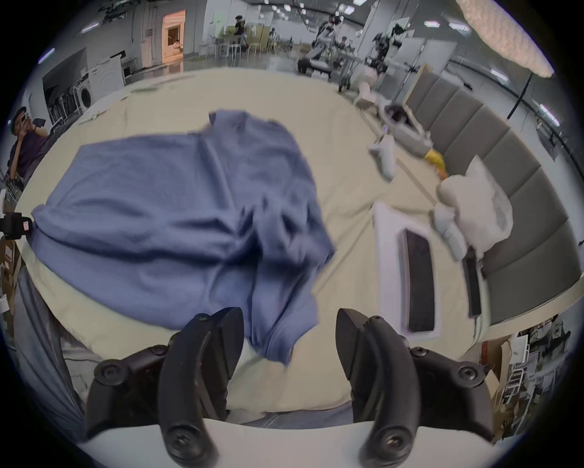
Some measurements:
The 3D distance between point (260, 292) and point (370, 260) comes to 14.6 cm.
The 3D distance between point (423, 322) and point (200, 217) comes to 31.8 cm.
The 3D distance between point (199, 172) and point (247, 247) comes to 13.9 cm.
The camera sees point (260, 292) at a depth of 15.2 cm.
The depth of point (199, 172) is 21.3 cm.
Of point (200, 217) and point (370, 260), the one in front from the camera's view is point (200, 217).
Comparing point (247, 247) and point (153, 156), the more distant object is point (153, 156).
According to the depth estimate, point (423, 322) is 17.5 cm from the camera.
